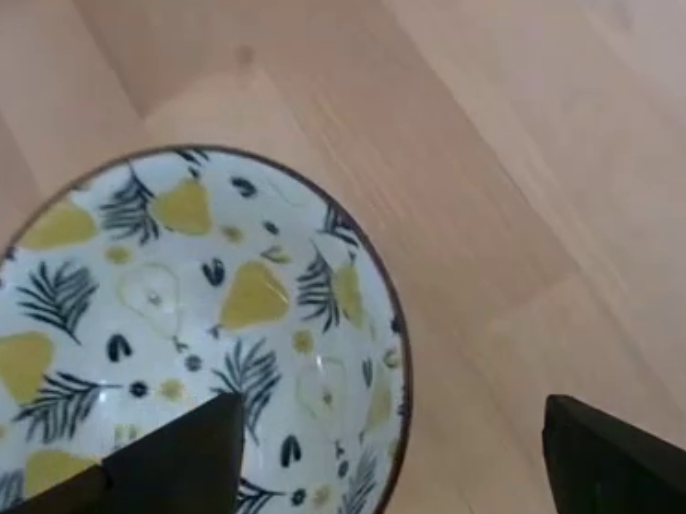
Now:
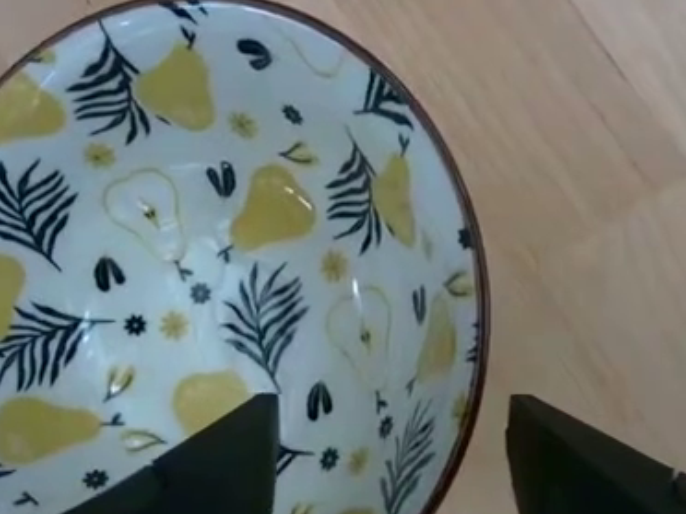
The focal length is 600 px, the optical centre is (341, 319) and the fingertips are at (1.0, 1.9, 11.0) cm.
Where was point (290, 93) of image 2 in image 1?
[270, 214]
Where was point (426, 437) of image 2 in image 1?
[370, 472]
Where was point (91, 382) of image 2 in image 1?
[102, 436]
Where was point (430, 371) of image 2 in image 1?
[374, 423]
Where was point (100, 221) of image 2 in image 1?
[115, 306]
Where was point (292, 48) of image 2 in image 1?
[272, 186]
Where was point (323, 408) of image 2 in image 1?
[294, 456]
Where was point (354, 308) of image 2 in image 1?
[318, 375]
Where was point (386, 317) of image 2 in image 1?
[343, 382]
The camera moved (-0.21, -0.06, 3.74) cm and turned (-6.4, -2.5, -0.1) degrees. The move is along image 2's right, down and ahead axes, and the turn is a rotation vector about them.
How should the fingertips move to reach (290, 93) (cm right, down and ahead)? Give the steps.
Same point in image 1: (270, 214)
Lens distortion: small
With the camera's turn undone = (270, 214) rotated by (6.4, 2.5, 0.1) degrees = (295, 144)
Parallax in y = 144 - 93 = 51 px
Pixels from centre = 144 - 319 = -175 px
Depth = (focal length · move down - pixels from centre · move ahead) / parallax = (600 · (-0.06) - (-175) · 3.74) / 51 = (-36 - (-654.5)) / 51 = 618.5 / 51 = 12.1 cm
Right of the camera = (x - centre x) · depth / focal length = (290 - 341) · 12.1 / 600 = -1.0 cm
Down from the camera = (y - centre y) · depth / focal length = (93 - 319) · 12.1 / 600 = -4.6 cm
Offset = (right, down, depth) - fingertips = (-1.0, -4.6, 12.1) - (1.0, 1.9, 11.0) = (-2.0, -6.5, 1.1) cm
Would the fingertips close on that exact spot? no
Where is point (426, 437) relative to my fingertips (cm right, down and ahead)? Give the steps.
Same point in image 1: (370, 472)
Lens distortion: small
With the camera's turn undone = (370, 472) rotated by (6.4, 2.5, 0.1) degrees = (395, 403)
Parallax in y = 403 - 437 = -34 px
Pixels from centre = 403 - 319 = 84 px
Depth = (focal length · move down - pixels from centre · move ahead) / parallax = (600 · (-0.06) - 84 · 3.74) / (-34) = (-36 - 314.16) / (-34) = -350.16 / (-34) = 10.3 cm
Right of the camera = (x - centre x) · depth / focal length = (426 - 341) · 10.3 / 600 = 1.5 cm
Down from the camera = (y - centre y) · depth / focal length = (437 - 319) · 10.3 / 600 = 2.0 cm
Offset = (right, down, depth) - fingertips = (1.5, 2.0, 10.3) - (1.0, 1.9, 11.0) = (0.5, 0.1, -0.7) cm
Would the fingertips close on that exact spot? yes
